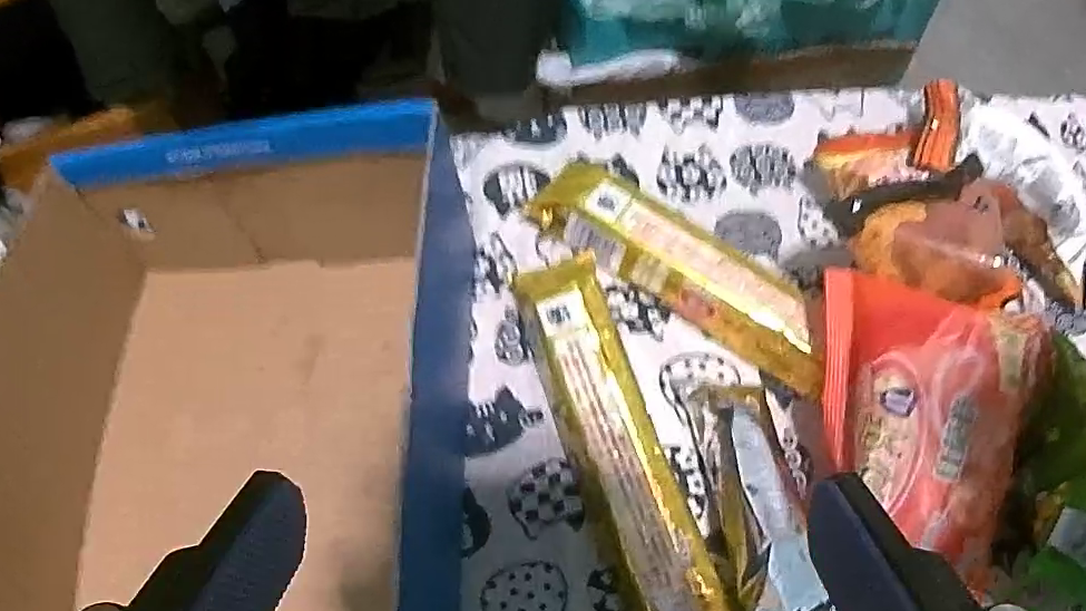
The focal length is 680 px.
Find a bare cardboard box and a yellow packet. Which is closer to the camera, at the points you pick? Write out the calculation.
Bare cardboard box: at (207, 308), depth: about 37.0 cm
Yellow packet: at (646, 243), depth: about 33.0 cm
Compare the depths: 33.0 < 37.0
Closer to the camera: yellow packet
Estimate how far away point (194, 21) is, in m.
0.540
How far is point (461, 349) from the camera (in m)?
0.314
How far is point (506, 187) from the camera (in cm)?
38.3
